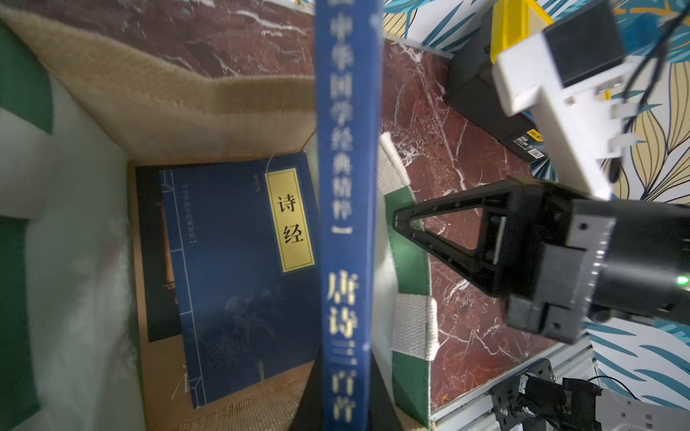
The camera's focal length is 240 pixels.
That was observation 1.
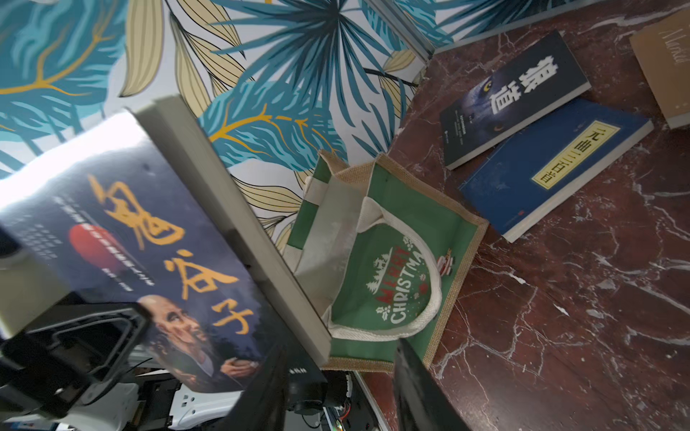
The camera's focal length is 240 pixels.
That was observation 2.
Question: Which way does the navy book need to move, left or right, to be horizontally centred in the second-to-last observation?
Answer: right

